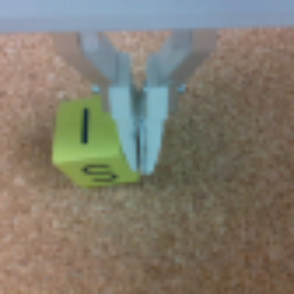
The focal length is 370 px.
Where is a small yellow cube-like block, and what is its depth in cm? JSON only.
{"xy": [85, 148], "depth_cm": 16.0}
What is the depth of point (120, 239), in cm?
19.0
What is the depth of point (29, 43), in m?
0.250
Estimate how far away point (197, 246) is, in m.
0.187
